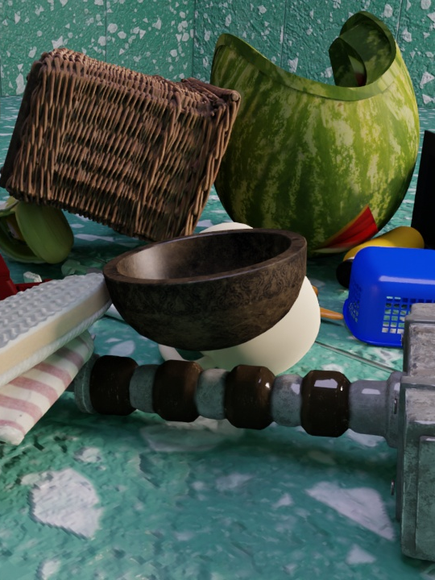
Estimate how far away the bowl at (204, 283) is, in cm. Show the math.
Endpoints: (109, 297), (307, 257)
Actual span ≈ 12.2 cm
Span in pixels = √((307 - 109)² + (297 - 257)²) = 202 px
Focal length ≈ 740 px
Distance from the camera = focal length · actual span / span in pixels = 740 · 12.2 / 202 = 44.7 cm
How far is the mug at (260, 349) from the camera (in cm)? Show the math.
Endpoints: (158, 346), (312, 346)
Actual span ≈ 11.3 cm
Span in pixels = 312 - 158 = 154 px
Distance from the camera = focal length · actual span / span in pixels = 740 · 11.3 / 154 = 54.3 cm
